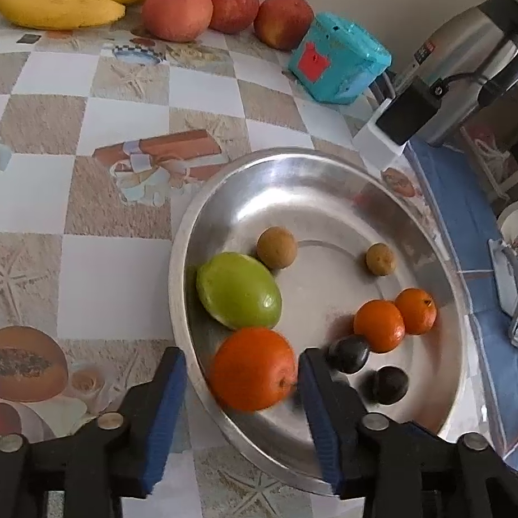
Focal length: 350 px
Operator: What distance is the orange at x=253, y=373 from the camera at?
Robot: 14.4 cm, roughly.
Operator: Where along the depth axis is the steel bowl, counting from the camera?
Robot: 27.1 cm.
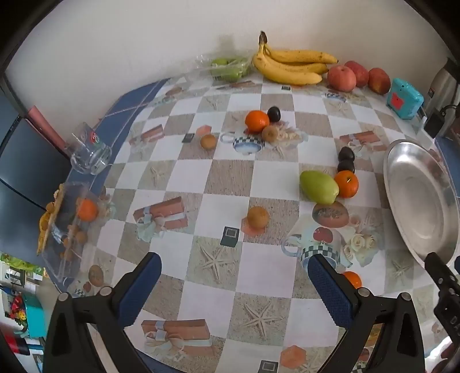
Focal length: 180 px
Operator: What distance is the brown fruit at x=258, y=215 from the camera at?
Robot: 20.2 cm, roughly.
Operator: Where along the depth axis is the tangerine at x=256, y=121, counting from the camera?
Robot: 26.7 cm.
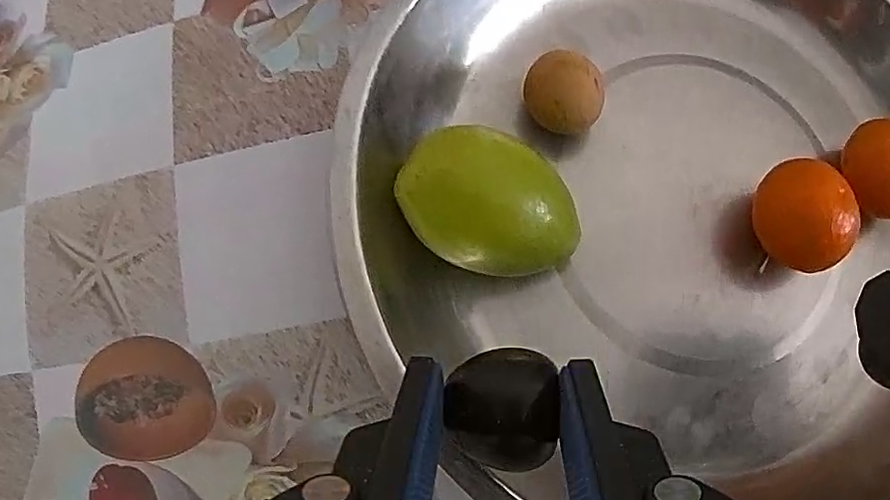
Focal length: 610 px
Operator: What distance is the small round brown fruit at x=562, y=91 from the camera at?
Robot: 18.4 cm, roughly.
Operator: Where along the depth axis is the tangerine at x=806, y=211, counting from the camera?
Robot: 16.9 cm.
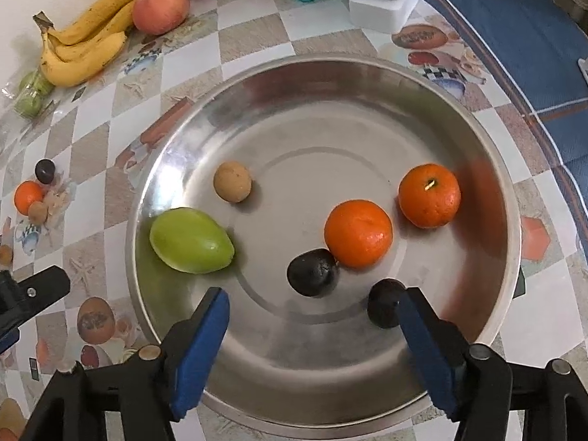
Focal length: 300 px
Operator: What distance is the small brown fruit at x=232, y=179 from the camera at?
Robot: 18.5 cm, roughly.
